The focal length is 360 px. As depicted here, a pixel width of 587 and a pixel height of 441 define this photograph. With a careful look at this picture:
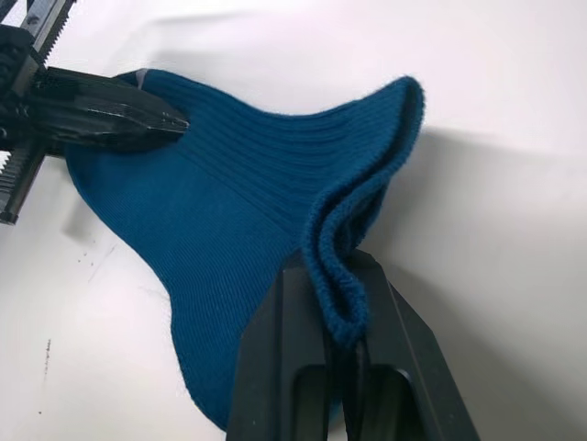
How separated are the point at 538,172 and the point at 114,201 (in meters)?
0.16

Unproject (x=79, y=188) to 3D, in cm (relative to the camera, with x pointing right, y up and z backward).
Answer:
(-10.7, 1.5, -17.8)

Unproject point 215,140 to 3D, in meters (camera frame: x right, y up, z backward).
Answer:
(-0.032, 0.032, -0.150)

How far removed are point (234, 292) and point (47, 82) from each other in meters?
0.14

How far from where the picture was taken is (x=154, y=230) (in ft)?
0.48

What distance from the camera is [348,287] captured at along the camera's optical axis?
67 millimetres

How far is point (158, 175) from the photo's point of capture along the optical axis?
161 mm

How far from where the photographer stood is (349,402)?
6.4 centimetres

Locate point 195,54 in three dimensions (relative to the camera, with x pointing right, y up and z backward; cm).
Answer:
(-5.4, 9.0, -19.7)

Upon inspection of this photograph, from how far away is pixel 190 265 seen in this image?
0.409 feet

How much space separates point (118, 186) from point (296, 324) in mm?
137

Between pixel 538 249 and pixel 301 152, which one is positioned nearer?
pixel 538 249

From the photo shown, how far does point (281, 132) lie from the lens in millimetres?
129

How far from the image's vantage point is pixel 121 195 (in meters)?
0.16

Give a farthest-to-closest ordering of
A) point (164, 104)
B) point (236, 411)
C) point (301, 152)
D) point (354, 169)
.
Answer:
1. point (164, 104)
2. point (301, 152)
3. point (354, 169)
4. point (236, 411)

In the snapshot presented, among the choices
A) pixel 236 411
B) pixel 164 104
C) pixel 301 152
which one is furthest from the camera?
pixel 164 104

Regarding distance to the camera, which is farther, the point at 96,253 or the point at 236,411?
the point at 96,253

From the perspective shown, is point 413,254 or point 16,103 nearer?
point 413,254

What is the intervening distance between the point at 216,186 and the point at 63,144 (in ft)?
0.32

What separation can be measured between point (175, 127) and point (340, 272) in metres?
0.12

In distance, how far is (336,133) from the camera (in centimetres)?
11.0

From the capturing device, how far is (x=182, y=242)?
5.23 inches

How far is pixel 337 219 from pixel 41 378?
17.3cm
